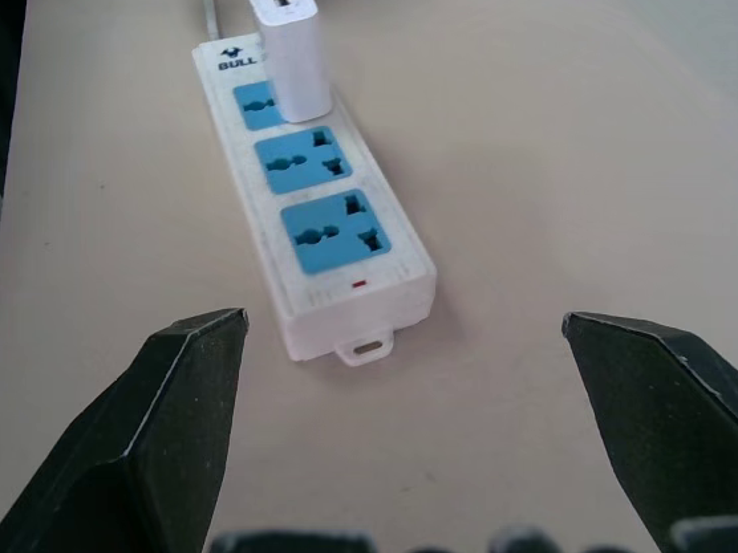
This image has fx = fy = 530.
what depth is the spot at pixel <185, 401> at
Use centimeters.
7.1 cm
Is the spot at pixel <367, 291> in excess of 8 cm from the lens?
Yes
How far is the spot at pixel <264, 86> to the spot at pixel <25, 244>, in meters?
0.130 m
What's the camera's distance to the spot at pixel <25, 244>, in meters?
0.234 m
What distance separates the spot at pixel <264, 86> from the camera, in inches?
9.8 in
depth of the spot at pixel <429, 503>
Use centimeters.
16.8 cm
